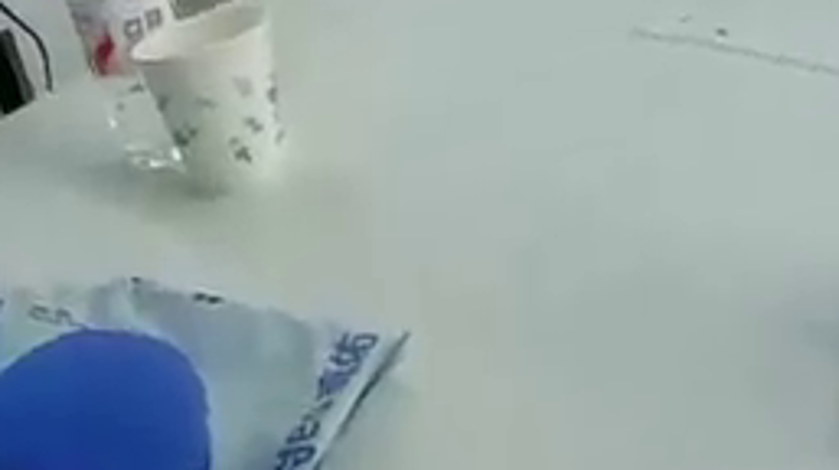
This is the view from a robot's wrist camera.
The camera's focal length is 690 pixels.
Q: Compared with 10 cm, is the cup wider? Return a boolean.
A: False
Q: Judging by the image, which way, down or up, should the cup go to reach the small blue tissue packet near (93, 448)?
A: Down.
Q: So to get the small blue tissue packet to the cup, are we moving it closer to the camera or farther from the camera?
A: Farther.
